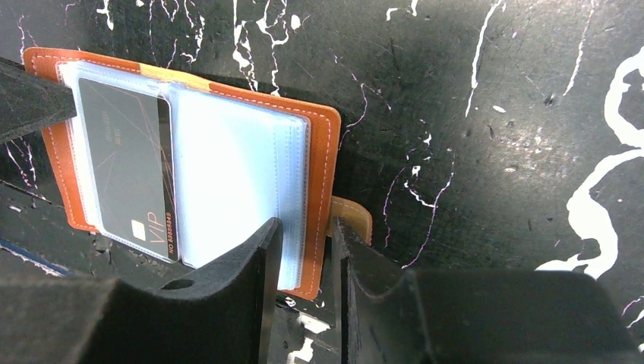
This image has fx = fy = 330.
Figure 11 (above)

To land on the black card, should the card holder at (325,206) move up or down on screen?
up
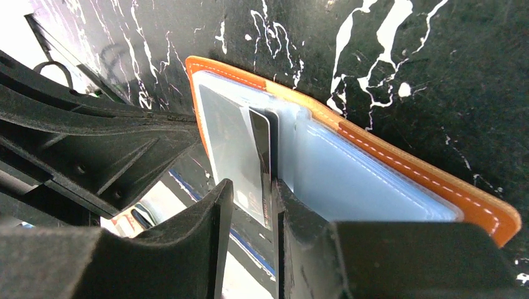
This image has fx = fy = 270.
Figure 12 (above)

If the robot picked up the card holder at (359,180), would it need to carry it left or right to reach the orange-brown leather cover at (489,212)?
right
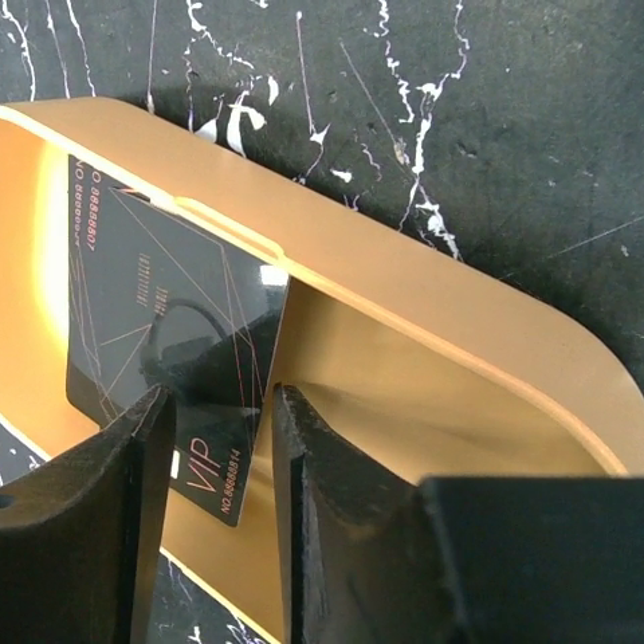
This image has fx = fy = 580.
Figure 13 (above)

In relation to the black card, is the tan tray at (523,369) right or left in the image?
right
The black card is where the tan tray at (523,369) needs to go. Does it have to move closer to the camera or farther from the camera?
farther
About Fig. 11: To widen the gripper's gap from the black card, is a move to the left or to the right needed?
right
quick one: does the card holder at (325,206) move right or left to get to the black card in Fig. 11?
left
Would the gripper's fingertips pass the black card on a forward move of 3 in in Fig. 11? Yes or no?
yes
